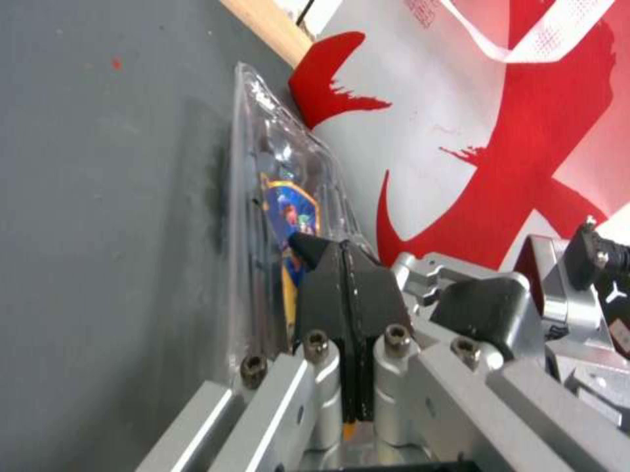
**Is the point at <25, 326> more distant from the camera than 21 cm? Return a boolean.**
false

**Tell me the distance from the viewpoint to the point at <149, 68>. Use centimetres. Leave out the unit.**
21

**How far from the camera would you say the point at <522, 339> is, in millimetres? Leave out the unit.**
114

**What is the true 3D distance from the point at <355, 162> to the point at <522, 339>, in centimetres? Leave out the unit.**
23

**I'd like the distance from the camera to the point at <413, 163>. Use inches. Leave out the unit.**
11

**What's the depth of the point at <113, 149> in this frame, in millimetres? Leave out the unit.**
155

